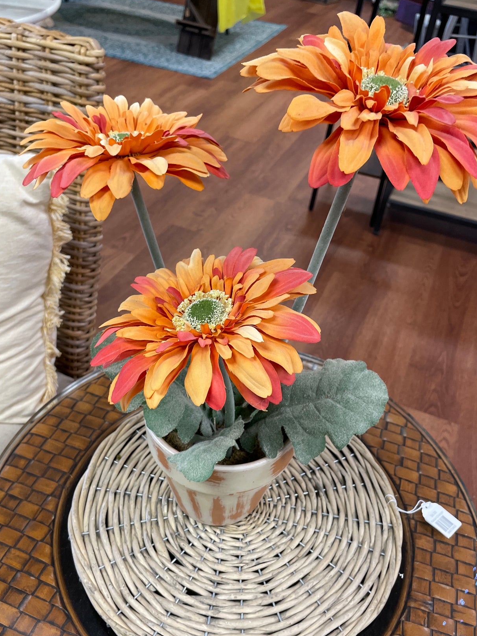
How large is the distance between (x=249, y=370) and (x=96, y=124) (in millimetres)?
259

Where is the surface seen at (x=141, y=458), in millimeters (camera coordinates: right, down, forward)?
(-131, 191, 760)

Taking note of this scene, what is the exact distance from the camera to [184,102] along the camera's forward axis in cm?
297

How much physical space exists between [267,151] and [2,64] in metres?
1.91

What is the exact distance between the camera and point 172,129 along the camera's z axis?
50 cm

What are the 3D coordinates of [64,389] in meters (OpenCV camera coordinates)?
(-0.27, 0.11, 0.86)

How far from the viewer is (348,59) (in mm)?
430

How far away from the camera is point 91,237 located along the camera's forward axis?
974 millimetres

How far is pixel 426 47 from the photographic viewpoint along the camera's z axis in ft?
1.50

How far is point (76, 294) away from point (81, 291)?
0.01 metres

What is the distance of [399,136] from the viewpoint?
0.38 m

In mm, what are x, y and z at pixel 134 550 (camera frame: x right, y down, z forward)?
(-121, 271, 651)

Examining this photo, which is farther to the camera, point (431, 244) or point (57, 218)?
point (431, 244)

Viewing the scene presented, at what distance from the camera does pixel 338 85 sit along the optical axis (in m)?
0.43

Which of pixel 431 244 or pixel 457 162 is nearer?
pixel 457 162

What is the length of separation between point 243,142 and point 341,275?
107 cm

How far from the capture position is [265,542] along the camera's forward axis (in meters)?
0.68

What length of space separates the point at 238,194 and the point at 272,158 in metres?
0.38

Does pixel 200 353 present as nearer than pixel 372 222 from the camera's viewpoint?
Yes

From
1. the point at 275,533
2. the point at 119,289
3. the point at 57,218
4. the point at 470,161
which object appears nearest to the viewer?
the point at 470,161

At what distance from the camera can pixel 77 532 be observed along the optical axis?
656mm

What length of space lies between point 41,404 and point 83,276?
0.24 m

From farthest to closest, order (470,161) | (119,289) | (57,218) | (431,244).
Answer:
(431,244), (119,289), (57,218), (470,161)
